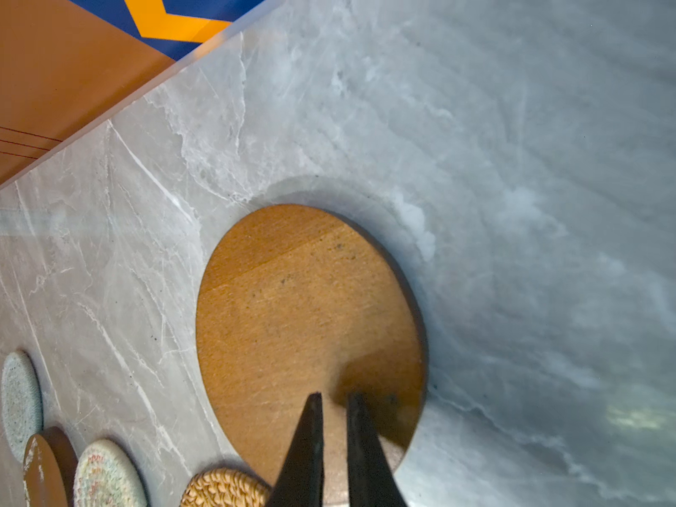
**how far is it the spot at pixel (x=584, y=64) to the spot at pixel (x=572, y=424)
[inches] Tell me briefly.**
Roughly 3.6 in.

**From where this photo was taken, how far away is the spot at pixel (x=572, y=424), in inches? Tell me briefly.**
Maybe 3.1 in.

**How far is the spot at pixel (x=374, y=194) from where the picture was taken, in inches? Tell me briefly.**
I'd estimate 4.2 in.

**Depth of the spot at pixel (x=149, y=410) minus depth of the spot at pixel (x=599, y=47), in inches? Tell me briefly.**
Something like 4.5 in.

**Estimate the camera's range to the spot at pixel (x=584, y=64). [inches] Tell me briefly.**
It's roughly 2.9 in from the lens.

**How far is the spot at pixel (x=371, y=58) from me, looking through this camera, in inches? Tell me briefly.**
Around 4.1 in.

**Does the spot at pixel (x=467, y=243) lie beyond 5.2 in of the camera? Write 1 for yes and 0 for no.**
0

**I need the actual distance from the spot at pixel (x=371, y=58) to the spot at pixel (x=149, y=410), not the on-screen one. [inches] Tell me briefly.**
Approximately 8.9 in.

